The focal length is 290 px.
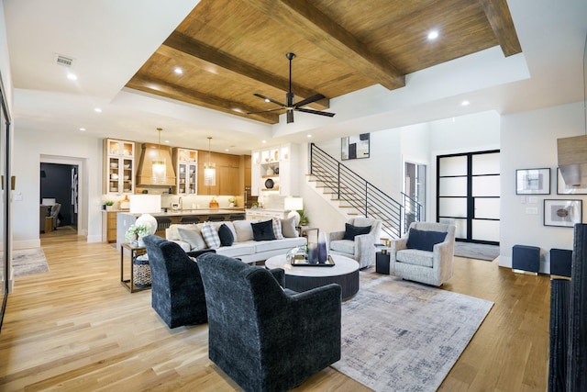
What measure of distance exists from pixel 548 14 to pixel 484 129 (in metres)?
6.16

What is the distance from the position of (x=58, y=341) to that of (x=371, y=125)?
5.91 meters

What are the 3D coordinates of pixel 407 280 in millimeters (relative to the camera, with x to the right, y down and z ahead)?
(1794, 1326, 4562)

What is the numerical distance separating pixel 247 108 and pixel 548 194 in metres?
5.99

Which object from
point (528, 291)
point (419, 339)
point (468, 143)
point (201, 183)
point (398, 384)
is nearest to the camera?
point (398, 384)

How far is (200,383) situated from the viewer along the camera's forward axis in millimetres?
2133

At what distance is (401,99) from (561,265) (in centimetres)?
374

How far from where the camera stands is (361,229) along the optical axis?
539cm

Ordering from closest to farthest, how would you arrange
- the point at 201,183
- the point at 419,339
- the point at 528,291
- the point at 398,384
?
the point at 398,384
the point at 419,339
the point at 528,291
the point at 201,183

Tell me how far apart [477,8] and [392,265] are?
11.4ft

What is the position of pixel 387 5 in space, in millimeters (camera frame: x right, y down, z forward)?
(988, -2004, 3051)

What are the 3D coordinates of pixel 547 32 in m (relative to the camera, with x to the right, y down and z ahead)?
(2.44, -1.57, 2.79)

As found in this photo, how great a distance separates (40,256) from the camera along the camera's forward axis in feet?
19.9

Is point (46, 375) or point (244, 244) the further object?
point (244, 244)

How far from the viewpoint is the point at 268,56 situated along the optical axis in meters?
4.23

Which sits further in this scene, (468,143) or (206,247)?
(468,143)

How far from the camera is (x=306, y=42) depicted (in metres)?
3.82

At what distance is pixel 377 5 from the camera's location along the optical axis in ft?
10.0

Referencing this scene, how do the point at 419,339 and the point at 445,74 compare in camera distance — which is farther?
the point at 445,74

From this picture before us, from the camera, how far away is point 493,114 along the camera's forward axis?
7785 millimetres

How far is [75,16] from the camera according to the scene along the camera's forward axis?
2615mm

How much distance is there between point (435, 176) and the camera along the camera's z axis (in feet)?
29.5

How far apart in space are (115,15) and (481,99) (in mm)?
4912
